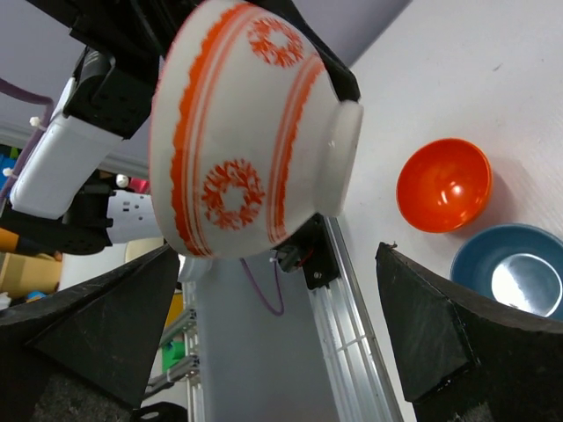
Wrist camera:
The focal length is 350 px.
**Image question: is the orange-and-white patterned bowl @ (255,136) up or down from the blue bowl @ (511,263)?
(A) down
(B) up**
B

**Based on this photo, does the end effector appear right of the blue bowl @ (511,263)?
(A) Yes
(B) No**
B

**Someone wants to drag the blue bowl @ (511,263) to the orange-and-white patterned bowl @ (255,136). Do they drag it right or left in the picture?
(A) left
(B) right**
A

